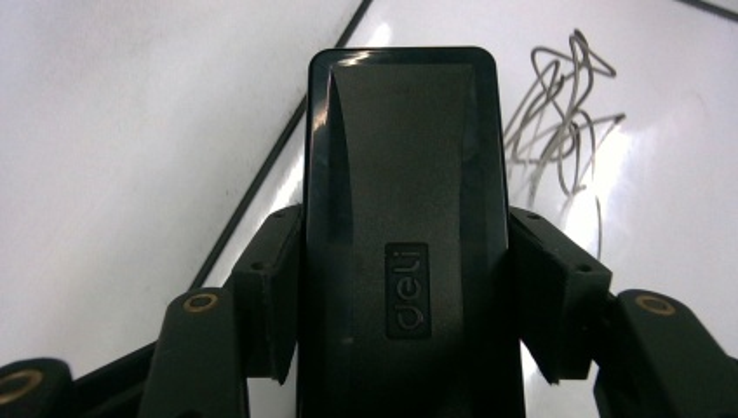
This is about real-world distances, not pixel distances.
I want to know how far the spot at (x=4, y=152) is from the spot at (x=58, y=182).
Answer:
Around 1.0 in
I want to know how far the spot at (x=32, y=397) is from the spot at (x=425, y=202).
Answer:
Around 2.7 in
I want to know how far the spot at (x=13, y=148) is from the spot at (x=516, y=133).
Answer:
Around 7.0 in
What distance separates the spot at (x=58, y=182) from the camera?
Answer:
Around 5.2 in
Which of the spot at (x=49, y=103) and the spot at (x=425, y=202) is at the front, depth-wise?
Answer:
The spot at (x=425, y=202)
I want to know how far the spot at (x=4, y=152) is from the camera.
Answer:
Around 5.3 in
